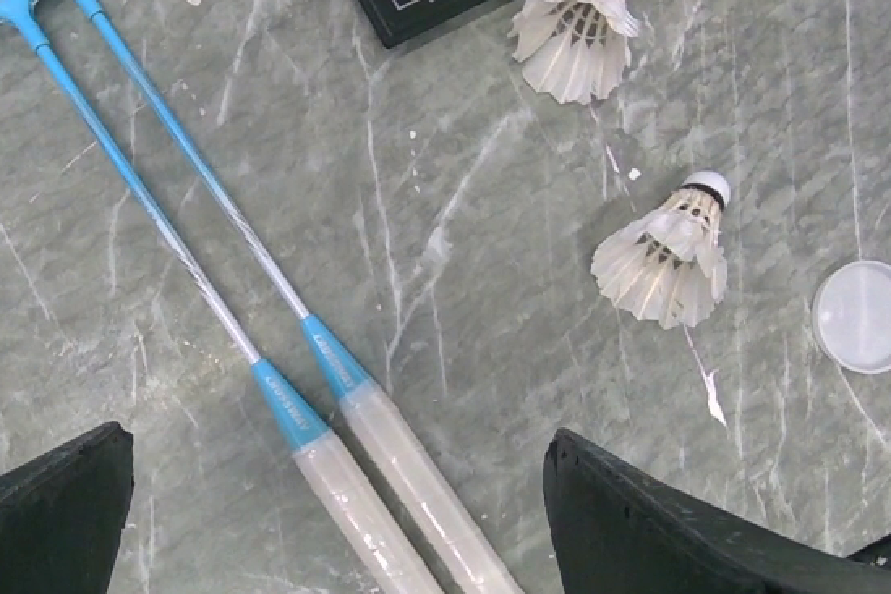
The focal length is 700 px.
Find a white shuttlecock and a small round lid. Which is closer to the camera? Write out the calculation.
White shuttlecock: pixel (684, 264), depth ~ 35.8 cm
Small round lid: pixel (865, 311), depth ~ 41.0 cm
Comparison: 35.8 < 41.0
Closer to the camera: white shuttlecock
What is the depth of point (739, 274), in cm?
40.1
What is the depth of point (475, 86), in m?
0.383
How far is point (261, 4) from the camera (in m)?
0.369
